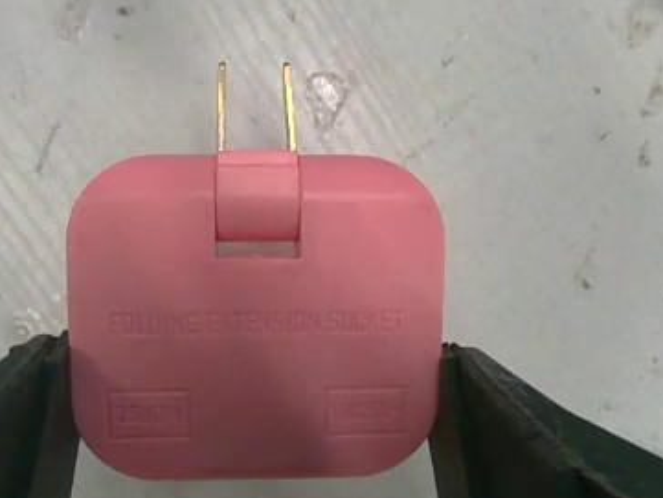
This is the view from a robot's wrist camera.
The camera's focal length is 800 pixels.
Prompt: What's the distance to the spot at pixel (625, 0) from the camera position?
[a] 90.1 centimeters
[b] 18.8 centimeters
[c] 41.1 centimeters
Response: [b] 18.8 centimeters

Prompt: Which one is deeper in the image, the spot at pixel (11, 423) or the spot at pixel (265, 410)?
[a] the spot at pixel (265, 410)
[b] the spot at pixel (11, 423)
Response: [a] the spot at pixel (265, 410)

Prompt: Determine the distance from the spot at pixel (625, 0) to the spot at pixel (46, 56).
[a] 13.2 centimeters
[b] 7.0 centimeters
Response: [a] 13.2 centimeters

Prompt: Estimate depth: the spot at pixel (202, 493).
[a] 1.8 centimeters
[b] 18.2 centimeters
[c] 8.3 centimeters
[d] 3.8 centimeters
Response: [b] 18.2 centimeters

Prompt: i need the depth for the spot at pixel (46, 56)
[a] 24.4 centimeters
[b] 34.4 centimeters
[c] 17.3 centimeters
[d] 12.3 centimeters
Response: [c] 17.3 centimeters

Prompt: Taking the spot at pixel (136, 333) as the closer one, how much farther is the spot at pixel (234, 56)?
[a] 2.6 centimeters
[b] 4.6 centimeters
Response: [b] 4.6 centimeters

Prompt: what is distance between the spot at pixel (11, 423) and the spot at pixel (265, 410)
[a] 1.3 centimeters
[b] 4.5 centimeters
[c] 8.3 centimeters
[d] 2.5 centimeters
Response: [b] 4.5 centimeters

